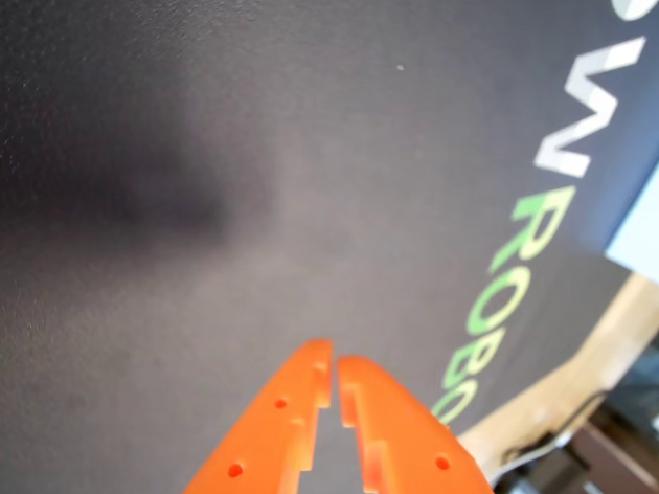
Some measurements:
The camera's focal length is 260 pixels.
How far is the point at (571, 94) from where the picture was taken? Estimated at 12.6 inches.
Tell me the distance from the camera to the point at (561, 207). I'd estimate 16.8 inches.
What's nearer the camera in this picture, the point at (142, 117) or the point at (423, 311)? Going with the point at (142, 117).
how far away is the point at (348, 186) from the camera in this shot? About 8.9 inches from the camera.
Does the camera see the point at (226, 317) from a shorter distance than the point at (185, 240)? No.
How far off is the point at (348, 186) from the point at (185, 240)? Looks like 5.4 inches.
